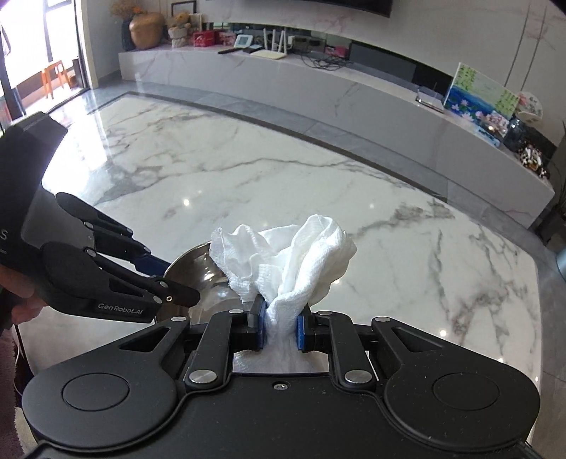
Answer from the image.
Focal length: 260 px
- For this image, determine the depth of the point at (x=131, y=96).
Options: 163.2 cm | 74.4 cm
- 163.2 cm
- For this image, determine the depth of the bunched white cloth seen at (x=293, y=254).
Options: 26.9 cm | 12.9 cm
- 12.9 cm
- For this image, determine the depth of the point at (x=63, y=331).
Options: 40.9 cm | 22.4 cm
- 22.4 cm
- For this image, determine the depth of the point at (x=476, y=174).
Options: 515.1 cm | 48.7 cm | 234.6 cm | 106.9 cm
- 106.9 cm
